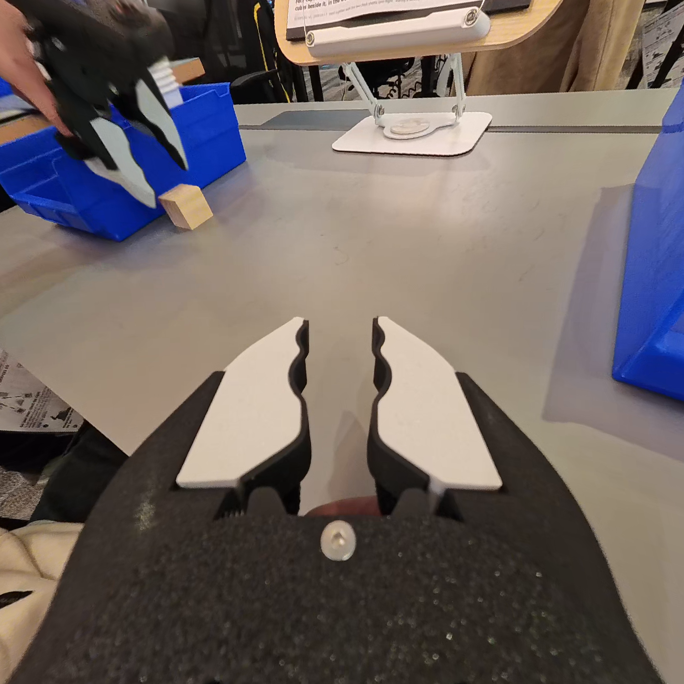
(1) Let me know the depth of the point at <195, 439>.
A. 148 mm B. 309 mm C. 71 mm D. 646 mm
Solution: C.
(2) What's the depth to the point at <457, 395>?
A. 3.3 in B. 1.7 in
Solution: A.
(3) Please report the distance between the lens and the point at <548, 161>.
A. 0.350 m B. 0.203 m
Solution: A.
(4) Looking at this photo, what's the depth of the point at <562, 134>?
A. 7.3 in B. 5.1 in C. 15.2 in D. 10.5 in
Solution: C.
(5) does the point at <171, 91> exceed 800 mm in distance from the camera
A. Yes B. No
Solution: B.
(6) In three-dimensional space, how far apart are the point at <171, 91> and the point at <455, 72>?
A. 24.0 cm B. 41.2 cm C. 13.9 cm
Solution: B.
